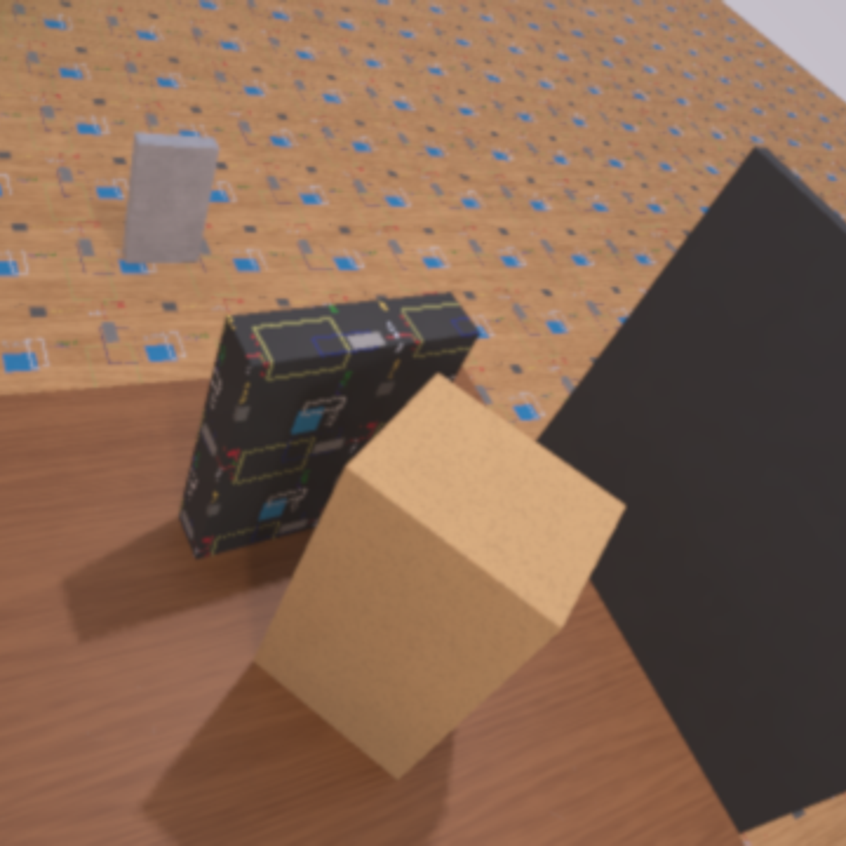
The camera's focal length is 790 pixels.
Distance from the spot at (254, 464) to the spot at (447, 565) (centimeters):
19.8
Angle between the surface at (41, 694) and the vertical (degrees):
90
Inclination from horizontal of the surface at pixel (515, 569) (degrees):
0
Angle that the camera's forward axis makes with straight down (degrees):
46
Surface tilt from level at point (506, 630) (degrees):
90
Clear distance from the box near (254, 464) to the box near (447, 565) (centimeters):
4.4
